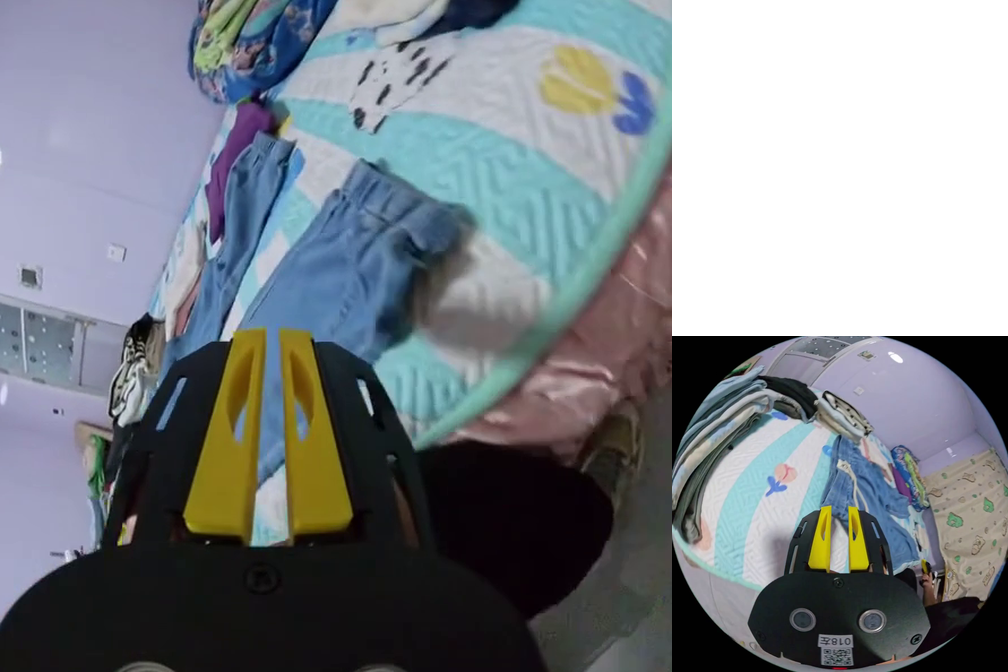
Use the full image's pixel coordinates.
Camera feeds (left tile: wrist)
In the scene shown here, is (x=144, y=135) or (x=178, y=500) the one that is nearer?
(x=178, y=500)

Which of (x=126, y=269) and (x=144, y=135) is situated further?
(x=126, y=269)

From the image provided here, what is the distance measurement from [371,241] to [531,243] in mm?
117

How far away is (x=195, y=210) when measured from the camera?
1506 millimetres

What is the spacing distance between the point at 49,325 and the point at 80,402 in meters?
1.03

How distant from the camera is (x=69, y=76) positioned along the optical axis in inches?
39.27

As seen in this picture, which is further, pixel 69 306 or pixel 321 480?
pixel 69 306

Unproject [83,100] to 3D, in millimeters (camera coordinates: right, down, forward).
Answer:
(-1333, -1370, 1126)

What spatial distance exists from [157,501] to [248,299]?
520 mm

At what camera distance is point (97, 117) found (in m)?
1.23

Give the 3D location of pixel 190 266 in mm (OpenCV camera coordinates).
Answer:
(-473, -234, 969)

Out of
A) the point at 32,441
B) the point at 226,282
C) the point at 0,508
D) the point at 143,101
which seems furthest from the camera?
the point at 32,441

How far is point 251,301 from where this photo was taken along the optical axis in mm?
537

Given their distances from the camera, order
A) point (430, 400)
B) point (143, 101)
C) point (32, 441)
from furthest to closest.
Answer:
1. point (32, 441)
2. point (143, 101)
3. point (430, 400)

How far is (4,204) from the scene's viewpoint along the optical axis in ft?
3.94

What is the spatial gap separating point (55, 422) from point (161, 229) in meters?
2.65

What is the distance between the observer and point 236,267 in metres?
0.63

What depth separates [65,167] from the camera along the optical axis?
4.256 feet

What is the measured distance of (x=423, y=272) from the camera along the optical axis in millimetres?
247

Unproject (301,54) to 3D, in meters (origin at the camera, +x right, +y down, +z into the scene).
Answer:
(-0.050, -0.753, 0.668)

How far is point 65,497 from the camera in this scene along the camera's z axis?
7.587 feet

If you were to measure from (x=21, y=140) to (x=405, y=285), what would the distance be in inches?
91.38

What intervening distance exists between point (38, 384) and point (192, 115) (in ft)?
9.21
